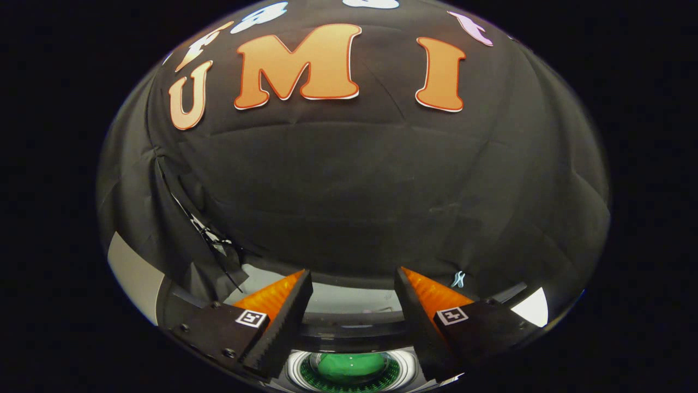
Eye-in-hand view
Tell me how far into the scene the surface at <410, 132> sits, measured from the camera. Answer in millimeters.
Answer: The camera is 467 millimeters from the surface at <410, 132>.
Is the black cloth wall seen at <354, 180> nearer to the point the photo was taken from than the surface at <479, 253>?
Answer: yes
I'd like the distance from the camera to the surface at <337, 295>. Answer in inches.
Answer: 30.9 inches or so.
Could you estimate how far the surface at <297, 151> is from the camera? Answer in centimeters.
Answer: It's about 50.4 centimeters away.
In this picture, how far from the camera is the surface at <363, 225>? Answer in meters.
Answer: Around 0.659 meters.
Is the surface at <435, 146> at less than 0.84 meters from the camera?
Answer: yes
